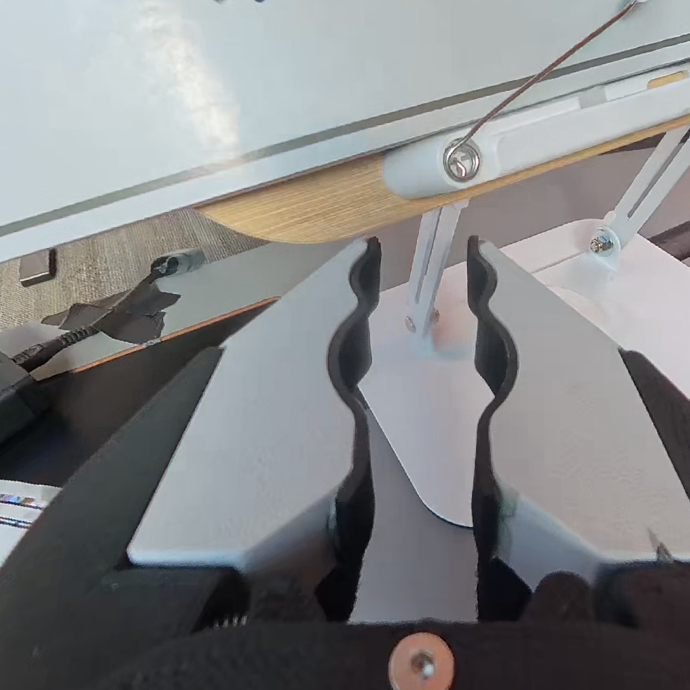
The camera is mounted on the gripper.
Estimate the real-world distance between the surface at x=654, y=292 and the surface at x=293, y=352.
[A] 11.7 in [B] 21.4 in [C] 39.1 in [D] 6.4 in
[A] 11.7 in
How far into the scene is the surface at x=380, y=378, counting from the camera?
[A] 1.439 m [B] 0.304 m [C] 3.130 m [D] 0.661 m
[B] 0.304 m
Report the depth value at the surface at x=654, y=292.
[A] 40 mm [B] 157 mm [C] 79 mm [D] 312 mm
[D] 312 mm
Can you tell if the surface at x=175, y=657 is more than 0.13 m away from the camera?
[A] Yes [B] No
[B] No
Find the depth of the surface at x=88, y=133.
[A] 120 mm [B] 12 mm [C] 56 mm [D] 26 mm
[A] 120 mm
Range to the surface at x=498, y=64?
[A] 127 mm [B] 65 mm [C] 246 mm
[A] 127 mm
